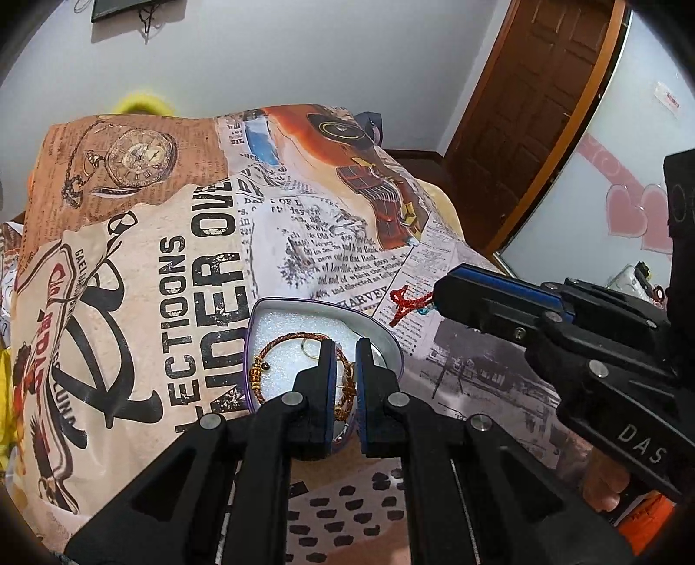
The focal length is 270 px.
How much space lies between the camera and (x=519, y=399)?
175 mm

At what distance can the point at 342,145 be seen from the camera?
0.507 metres

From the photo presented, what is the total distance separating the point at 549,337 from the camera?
0.215 feet

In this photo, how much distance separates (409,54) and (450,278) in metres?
1.700

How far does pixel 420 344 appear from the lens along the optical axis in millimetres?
204

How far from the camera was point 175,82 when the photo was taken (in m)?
0.706

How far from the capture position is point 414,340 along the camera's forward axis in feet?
0.674

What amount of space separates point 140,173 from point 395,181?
15.92 inches

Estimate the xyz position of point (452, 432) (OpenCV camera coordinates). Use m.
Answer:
(0.031, 0.045, 0.066)

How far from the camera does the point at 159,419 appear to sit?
120 millimetres

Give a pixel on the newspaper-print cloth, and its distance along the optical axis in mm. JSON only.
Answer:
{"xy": [183, 278], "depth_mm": 179}

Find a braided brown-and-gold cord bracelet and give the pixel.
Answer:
(278, 343)

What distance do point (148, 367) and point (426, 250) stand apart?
291 millimetres

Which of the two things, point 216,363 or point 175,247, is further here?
point 175,247

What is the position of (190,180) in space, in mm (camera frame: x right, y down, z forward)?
(-229, -145, 321)

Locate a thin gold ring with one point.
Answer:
(309, 349)

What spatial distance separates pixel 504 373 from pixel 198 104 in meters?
1.353

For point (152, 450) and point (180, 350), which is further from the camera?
point (180, 350)

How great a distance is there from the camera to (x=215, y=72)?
77.8 centimetres

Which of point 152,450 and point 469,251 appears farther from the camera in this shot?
point 469,251
